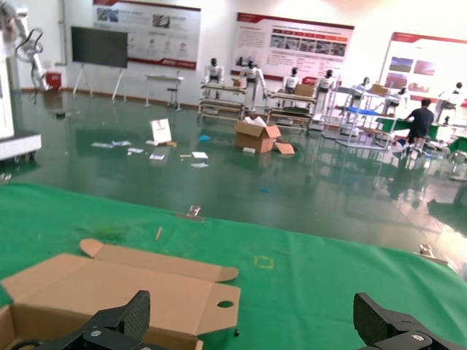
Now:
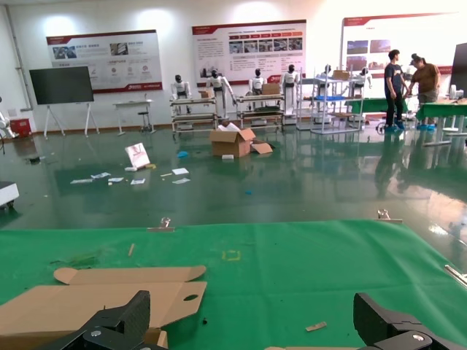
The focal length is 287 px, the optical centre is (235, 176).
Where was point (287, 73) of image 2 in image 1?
[323, 77]
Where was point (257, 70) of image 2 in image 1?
[294, 69]
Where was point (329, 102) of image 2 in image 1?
[360, 115]
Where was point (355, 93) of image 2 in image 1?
[389, 111]
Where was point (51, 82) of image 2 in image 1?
[89, 41]
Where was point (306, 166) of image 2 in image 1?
[323, 175]
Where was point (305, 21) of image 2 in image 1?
[353, 28]
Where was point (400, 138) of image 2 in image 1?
[425, 166]
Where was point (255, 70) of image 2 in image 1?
[291, 68]
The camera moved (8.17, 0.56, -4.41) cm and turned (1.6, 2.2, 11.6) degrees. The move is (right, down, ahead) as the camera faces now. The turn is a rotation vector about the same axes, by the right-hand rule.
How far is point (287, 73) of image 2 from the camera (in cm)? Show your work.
Match in image 1: (323, 77)
Lens distortion: small
With the camera's turn undone = (323, 77) rotated by (-1.6, -2.2, -11.6) degrees = (290, 73)
Parallax in x = 290 - 287 = 3 px, too small to triangulate
Depth ≈ 673.6 cm
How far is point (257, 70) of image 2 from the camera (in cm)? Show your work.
Match in image 1: (294, 69)
Lens distortion: small
With the camera's turn undone = (294, 69) rotated by (-1.6, -2.2, -11.6) degrees = (261, 70)
Parallax in x = 261 - 257 = 4 px, too small to triangulate
Depth ≈ 672.6 cm
